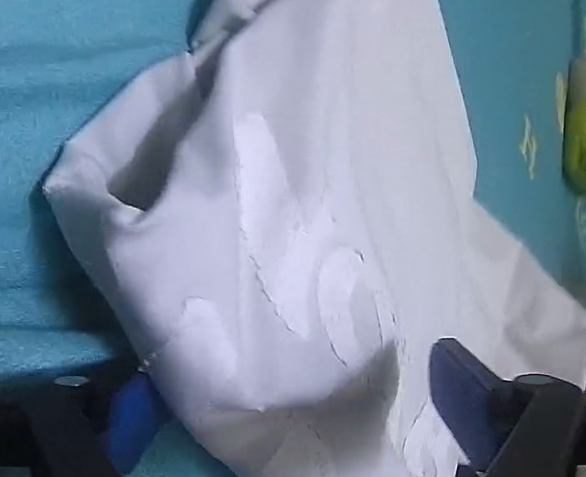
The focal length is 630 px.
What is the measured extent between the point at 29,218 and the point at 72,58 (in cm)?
4.4

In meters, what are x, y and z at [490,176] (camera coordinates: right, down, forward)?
(0.141, -0.044, 0.429)

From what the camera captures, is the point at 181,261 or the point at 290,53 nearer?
the point at 181,261

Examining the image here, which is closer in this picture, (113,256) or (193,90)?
(113,256)

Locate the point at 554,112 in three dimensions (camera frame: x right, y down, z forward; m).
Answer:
(0.290, -0.137, 0.638)

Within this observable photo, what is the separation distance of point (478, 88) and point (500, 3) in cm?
13.4

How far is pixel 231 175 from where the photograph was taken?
144 mm

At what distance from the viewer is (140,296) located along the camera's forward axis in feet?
0.412

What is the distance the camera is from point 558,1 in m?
0.746

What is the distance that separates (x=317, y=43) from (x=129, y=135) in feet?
0.196

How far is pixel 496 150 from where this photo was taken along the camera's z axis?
1.473 feet

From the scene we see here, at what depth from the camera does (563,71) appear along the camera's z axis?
0.722 m

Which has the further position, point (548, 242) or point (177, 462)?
point (548, 242)

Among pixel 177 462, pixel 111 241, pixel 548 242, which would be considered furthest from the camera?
pixel 548 242

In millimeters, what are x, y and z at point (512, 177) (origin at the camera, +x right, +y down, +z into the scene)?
(178, -48, 484)

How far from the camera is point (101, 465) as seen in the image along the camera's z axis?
0.077 meters

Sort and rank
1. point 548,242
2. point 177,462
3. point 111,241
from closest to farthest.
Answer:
point 111,241 < point 177,462 < point 548,242

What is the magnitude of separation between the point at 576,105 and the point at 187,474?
0.704 meters

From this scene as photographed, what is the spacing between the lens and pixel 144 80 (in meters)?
0.160

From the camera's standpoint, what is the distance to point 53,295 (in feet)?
0.471

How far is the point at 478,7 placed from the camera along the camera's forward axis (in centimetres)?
45.0

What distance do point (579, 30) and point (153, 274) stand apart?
0.916 m
